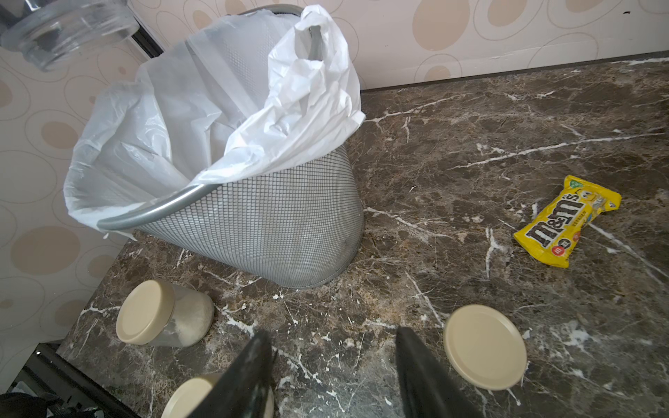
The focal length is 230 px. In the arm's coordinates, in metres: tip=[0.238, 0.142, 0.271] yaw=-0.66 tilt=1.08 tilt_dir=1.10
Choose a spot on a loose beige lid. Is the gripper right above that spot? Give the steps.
Loose beige lid: pixel (485, 347)
Spot straight below the gripper: (401, 364)
Offset right in the picture: about 0.098 m
Offset up in the picture: about 0.014 m
Picture right, in the arm's axes = (cos(yaw), sin(yaw)) = (cos(-0.66), sin(-0.66)) = (0.790, -0.613)
Picture up, in the arm's axes = (-sin(yaw), cos(yaw)) = (0.613, 0.790)
Move = offset right * picture right + offset up * picture up = 0.098 * (0.790, -0.613) + 0.014 * (0.613, 0.790) = (0.086, -0.049) m
Goal = tip + move = (0.238, 0.142) + (0.086, -0.049) = (0.324, 0.093) m
Length of the move = sqrt(0.086^2 + (-0.049)^2) = 0.099 m
Lined up (within 0.02 m)? 0.099 >= 0.02, so no
